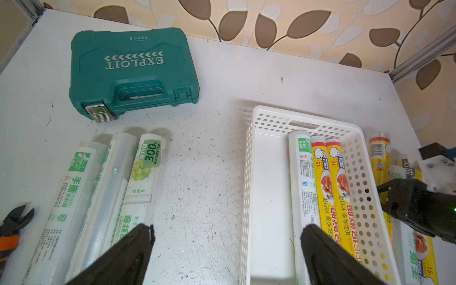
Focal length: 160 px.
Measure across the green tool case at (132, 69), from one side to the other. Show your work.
Real size ≈ 18.2 cm
Opposite edges: (132, 31), (134, 109)
Size in pixels = √((134 − 132)² + (109 − 31)²) = 78 px
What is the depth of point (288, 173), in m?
0.372
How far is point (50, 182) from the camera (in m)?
0.286
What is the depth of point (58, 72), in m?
0.366
